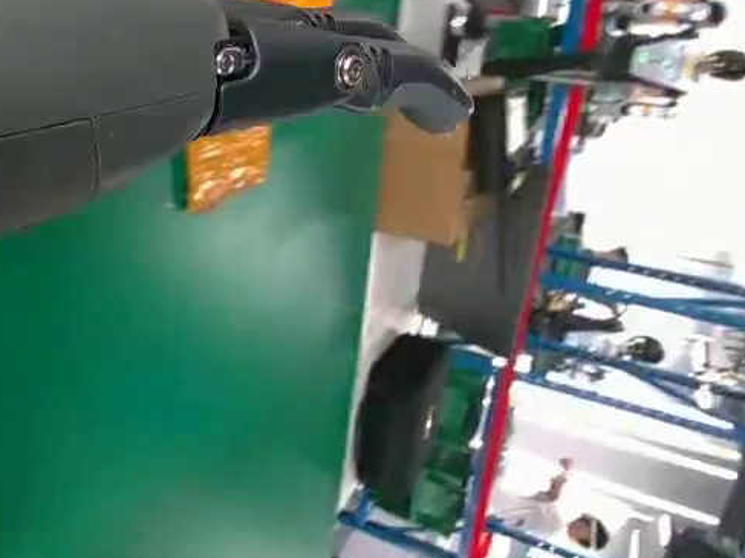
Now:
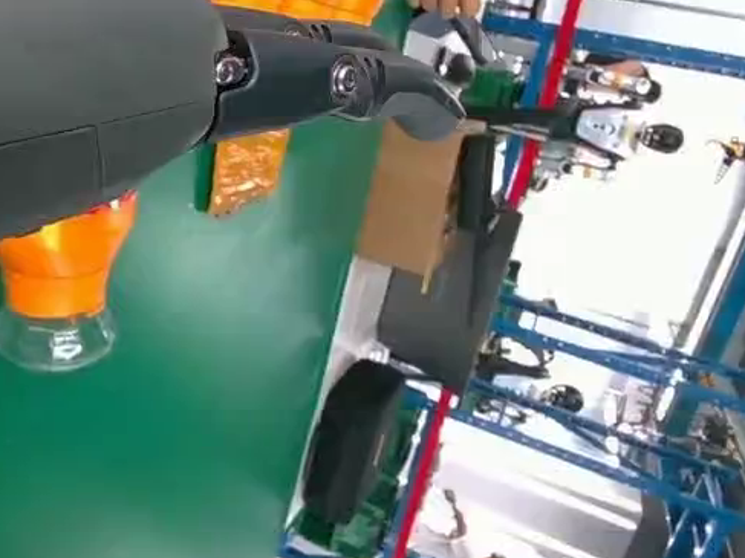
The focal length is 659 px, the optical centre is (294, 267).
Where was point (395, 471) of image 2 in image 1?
[466, 438]
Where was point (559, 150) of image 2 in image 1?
[614, 92]
